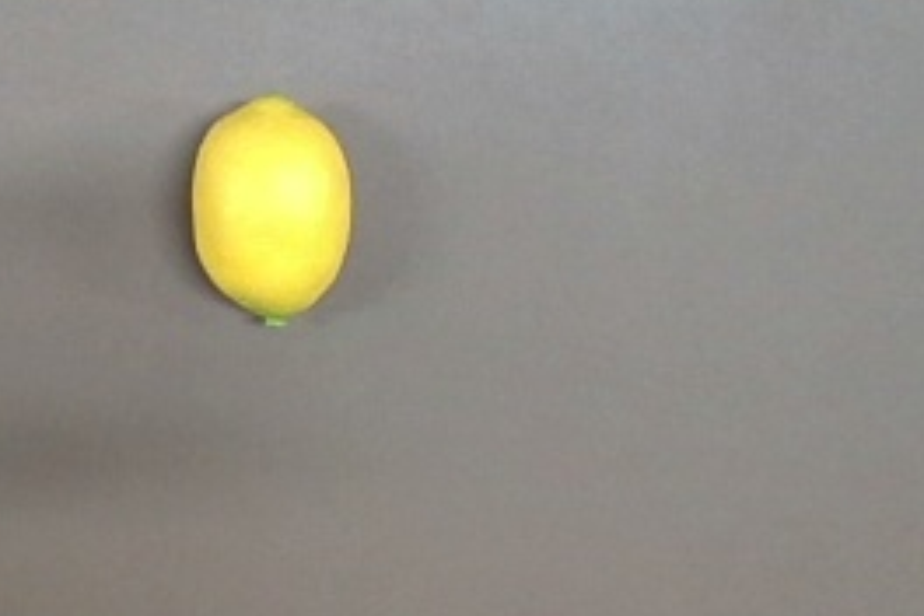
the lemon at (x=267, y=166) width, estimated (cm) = 6
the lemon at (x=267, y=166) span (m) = 0.09
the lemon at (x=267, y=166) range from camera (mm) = 496
